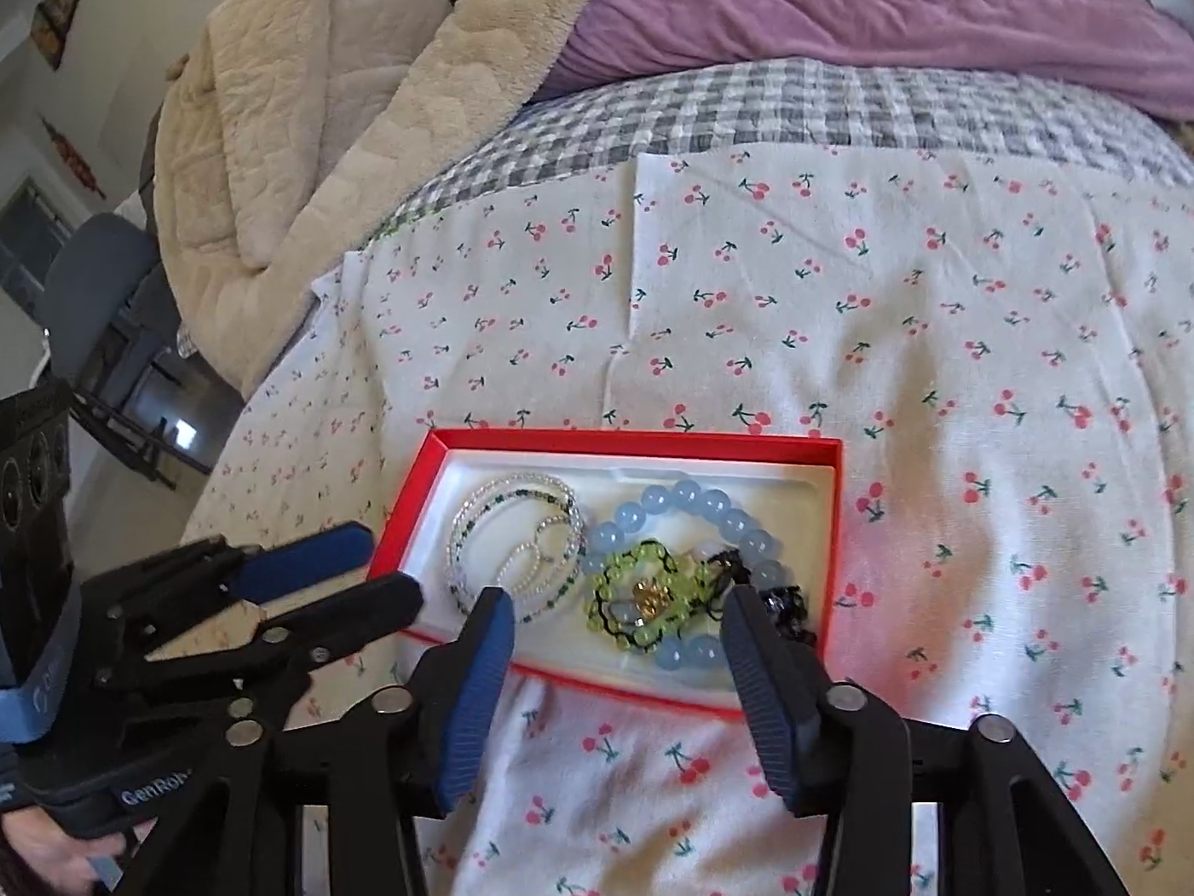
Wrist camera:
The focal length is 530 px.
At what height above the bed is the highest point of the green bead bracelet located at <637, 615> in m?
0.044 meters

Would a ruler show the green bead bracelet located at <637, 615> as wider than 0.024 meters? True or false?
true

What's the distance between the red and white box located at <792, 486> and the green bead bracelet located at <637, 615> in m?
0.069 meters

